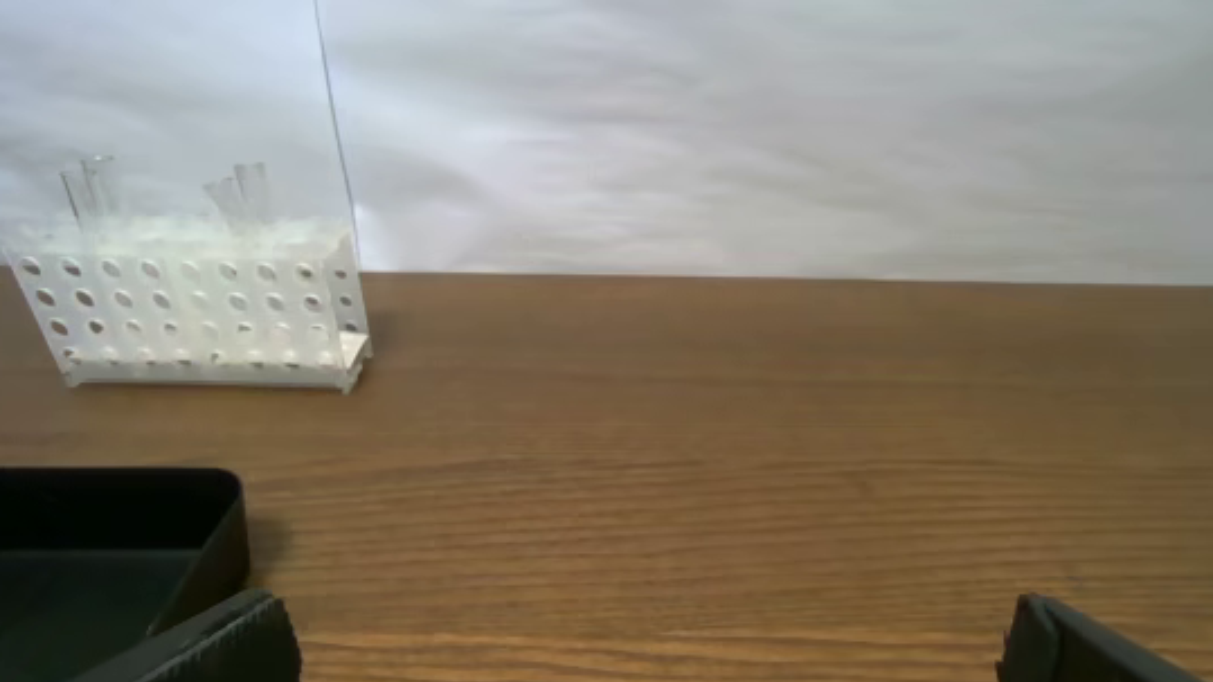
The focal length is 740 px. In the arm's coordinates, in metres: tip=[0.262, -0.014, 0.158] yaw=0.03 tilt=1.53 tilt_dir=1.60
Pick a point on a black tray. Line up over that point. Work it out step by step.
Black tray: at (88, 554)
Going straight down, the gripper lands: below the picture
Offset right in the picture ~ -0.257 m
Offset up in the picture ~ 0.182 m
Picture right, in the arm's axes = (cos(yaw), sin(yaw)) = (cos(0.03), sin(0.03)) = (1.000, 0.030)
Picture up, in the arm's axes = (-sin(yaw), cos(yaw)) = (-0.030, 1.000)
Move = offset right * picture right + offset up * picture up = -0.257 * (1.000, 0.030) + 0.182 * (-0.030, 1.000) = (-0.262, 0.174) m
Goal = tip + move = (0.262, -0.014) + (-0.262, 0.174) = (0.000, 0.160) m
Distance to move = sqrt((-0.262)**2 + 0.174**2) = 0.315 m
Lined up before moving (within 0.02 m)? 0.315 >= 0.02, so no
